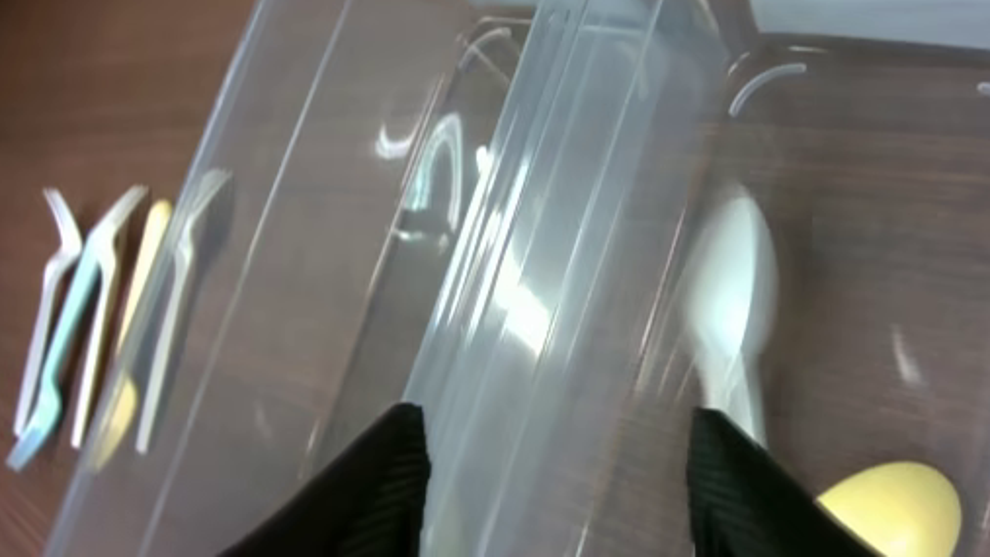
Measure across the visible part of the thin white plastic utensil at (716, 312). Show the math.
Real size ≈ 3.2 cm
Edge pixels: (680, 310), (772, 316)
Size in the image = √((772 - 680)² + (316 - 310)²) = 92 px
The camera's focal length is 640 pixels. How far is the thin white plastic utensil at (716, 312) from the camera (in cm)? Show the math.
Depth = focal length · real size / size in the image = 640 · 3.2 / 92 = 22.3 cm
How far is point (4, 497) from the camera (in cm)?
41.1
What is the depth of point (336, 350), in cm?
30.8
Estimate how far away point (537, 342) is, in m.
0.253
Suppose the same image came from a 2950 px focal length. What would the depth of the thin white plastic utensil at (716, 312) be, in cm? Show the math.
Depth = focal length · real size / size in the image = 2950 · 3.2 / 92 = 102.6 cm
